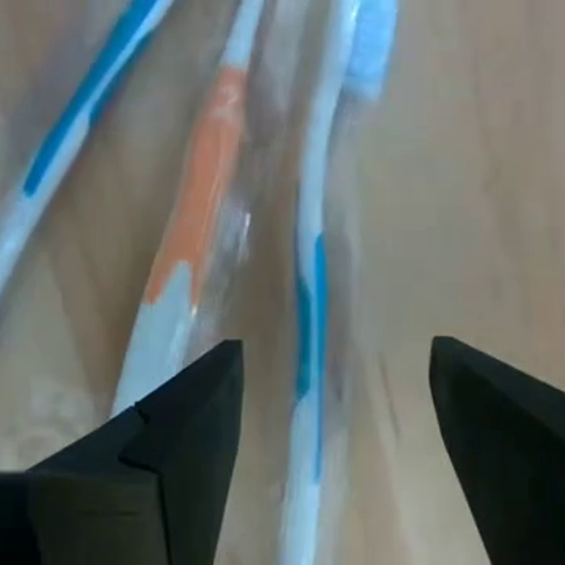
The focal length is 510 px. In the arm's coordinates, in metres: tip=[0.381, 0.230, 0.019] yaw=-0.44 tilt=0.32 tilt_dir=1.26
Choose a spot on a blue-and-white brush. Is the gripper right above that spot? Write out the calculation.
Blue-and-white brush: pixel (309, 298)
Spot straight below the gripper: (343, 344)
Error right in the picture ≈ -0.008 m
Error up in the picture ≈ 0.013 m
Picture right, in the arm's axes = (cos(yaw), sin(yaw)) = (cos(-0.44), sin(-0.44)) = (0.905, -0.426)
Picture up, in the arm's axes = (-sin(yaw), cos(yaw)) = (0.426, 0.905)
Move = error right × picture right + error up × picture up = -0.008 × (0.905, -0.426) + 0.013 × (0.426, 0.905) = (-0.002, 0.015) m
Goal = tip + move = (0.381, 0.230) + (-0.002, 0.015) = (0.379, 0.245) m
Length of the move = √((-0.002)² + 0.015²) = 0.015 m
Lined up (within 0.02 m)? 0.015 < 0.02, so yes
